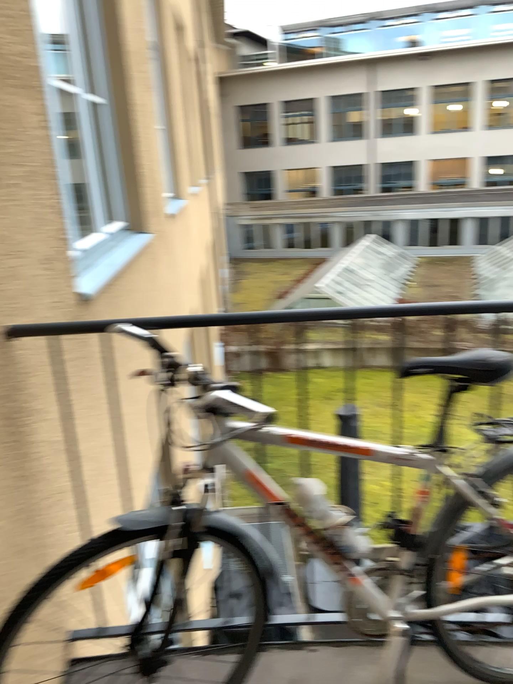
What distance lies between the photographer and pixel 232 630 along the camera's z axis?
166 cm

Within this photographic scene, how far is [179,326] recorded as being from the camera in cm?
143

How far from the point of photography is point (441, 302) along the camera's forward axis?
1.50m

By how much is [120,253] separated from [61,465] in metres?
1.52

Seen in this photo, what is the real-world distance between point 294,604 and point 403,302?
103cm

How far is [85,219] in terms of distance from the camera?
12.6ft

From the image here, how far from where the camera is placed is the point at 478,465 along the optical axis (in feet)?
4.60

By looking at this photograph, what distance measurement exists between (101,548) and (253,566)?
0.44 metres

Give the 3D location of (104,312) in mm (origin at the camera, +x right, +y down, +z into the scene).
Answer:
(-780, -113, 2938)

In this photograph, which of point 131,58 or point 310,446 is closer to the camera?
point 310,446

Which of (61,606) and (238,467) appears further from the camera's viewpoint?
(61,606)

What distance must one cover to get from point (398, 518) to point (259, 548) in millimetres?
351

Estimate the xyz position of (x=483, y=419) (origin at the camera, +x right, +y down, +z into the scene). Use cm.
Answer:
(55, 21, 138)

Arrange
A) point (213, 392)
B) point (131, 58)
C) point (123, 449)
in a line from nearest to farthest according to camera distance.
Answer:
point (213, 392) → point (123, 449) → point (131, 58)

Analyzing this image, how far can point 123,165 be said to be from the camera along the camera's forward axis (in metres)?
3.72

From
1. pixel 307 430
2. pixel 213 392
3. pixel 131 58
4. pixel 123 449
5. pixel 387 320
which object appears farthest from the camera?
pixel 131 58

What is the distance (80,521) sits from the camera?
1.84 metres

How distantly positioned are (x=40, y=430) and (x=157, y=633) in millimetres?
654

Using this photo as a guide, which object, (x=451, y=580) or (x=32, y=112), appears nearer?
(x=451, y=580)

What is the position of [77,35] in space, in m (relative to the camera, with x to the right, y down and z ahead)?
(-1.10, -1.86, 3.53)

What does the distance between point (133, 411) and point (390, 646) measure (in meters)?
1.83

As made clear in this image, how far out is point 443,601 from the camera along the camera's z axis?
1.47m

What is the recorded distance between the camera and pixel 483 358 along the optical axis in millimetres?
1311
